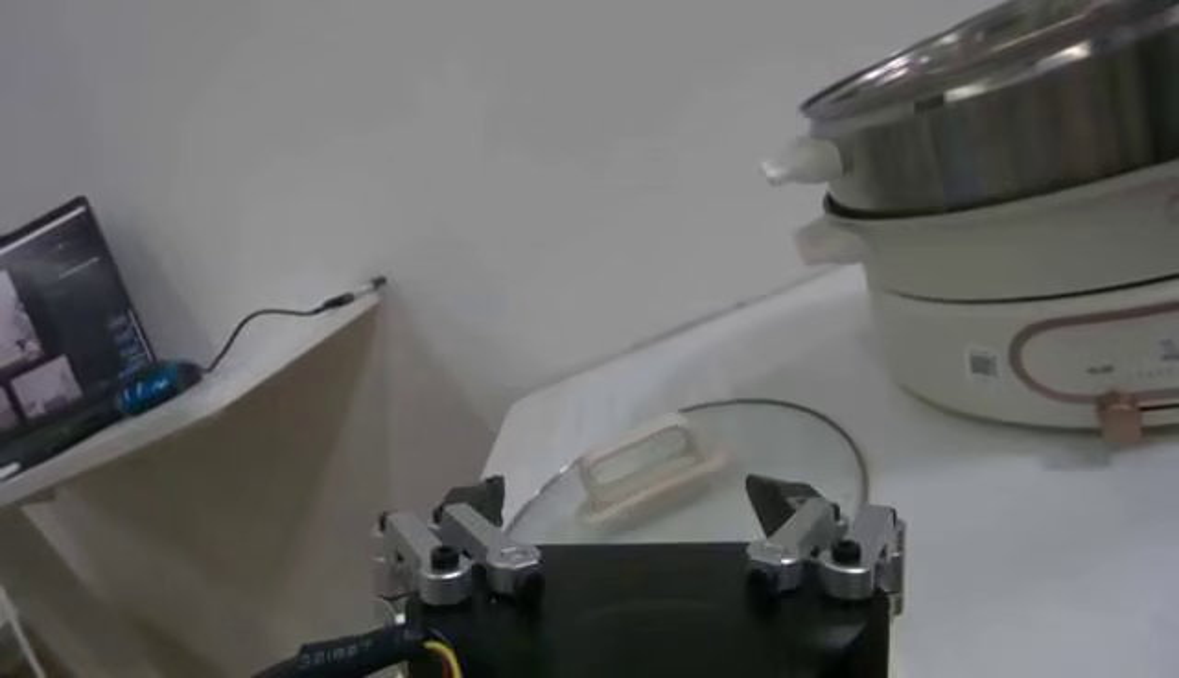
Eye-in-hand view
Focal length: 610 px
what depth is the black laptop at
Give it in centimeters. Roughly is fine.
Roughly 76 cm.
